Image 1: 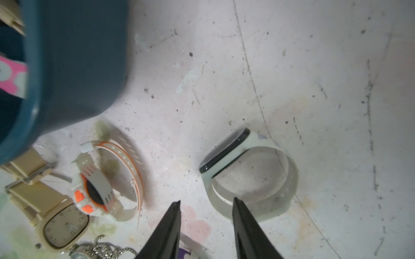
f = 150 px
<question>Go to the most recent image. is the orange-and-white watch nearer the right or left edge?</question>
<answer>left</answer>
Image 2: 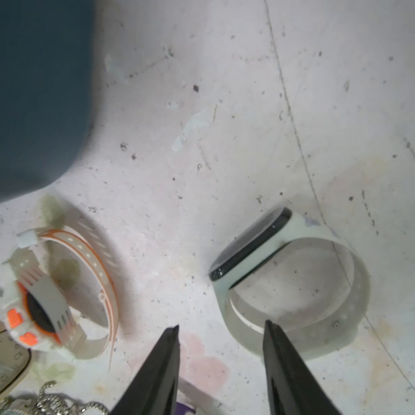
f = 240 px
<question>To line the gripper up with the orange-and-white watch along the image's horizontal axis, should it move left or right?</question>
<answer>left</answer>
